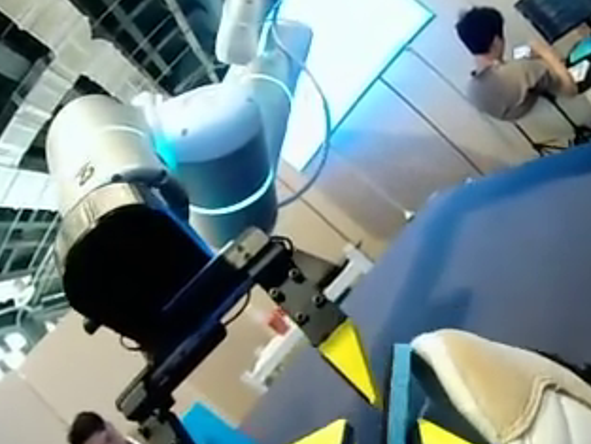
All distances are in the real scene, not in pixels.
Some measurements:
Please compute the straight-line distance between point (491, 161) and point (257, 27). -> around 181.2 centimeters
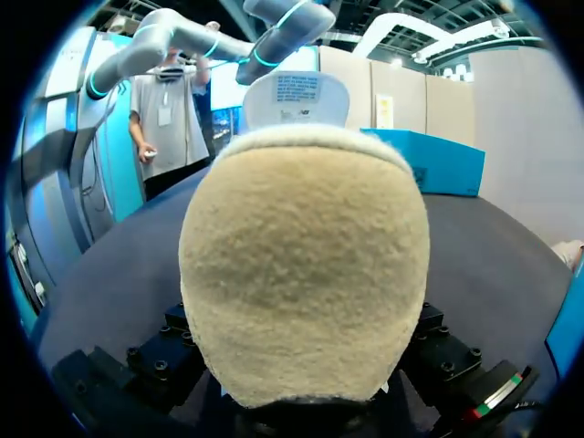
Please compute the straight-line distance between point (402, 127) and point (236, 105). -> around 192.5 centimeters
